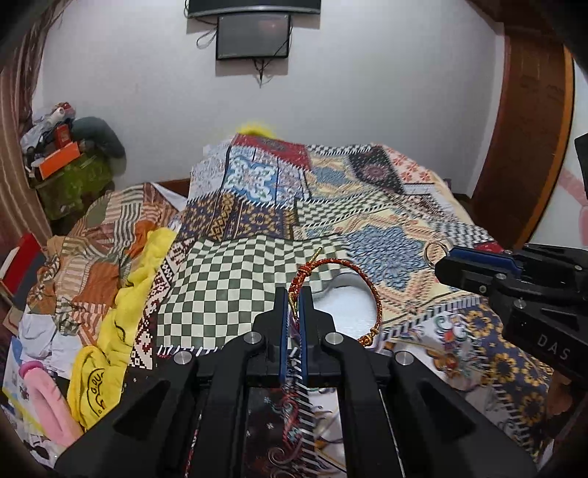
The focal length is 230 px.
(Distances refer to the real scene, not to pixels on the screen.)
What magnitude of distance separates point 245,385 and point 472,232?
48.5 centimetres

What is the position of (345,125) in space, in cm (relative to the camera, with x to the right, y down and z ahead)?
(32.7, -71.7, 130.1)

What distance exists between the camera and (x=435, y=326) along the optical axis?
0.646 ft

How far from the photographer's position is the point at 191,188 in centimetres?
50.0

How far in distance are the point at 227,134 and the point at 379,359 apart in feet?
4.62

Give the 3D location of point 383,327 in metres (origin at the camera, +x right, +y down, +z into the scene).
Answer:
(0.103, 0.106, 0.234)

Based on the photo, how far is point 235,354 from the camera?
71 mm

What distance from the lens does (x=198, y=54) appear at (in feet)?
2.87

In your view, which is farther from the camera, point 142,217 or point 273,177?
point 142,217

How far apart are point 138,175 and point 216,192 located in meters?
1.25

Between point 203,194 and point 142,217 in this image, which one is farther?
point 142,217

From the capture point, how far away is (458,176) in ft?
5.45

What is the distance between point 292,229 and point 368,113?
4.135ft

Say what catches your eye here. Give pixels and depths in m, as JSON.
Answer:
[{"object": "white heart-shaped box", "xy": [346, 305], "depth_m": 0.239}]

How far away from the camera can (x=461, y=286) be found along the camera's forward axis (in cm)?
10.6

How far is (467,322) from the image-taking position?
0.639 ft

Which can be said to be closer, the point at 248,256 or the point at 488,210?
the point at 248,256

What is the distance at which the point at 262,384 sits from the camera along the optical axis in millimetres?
67
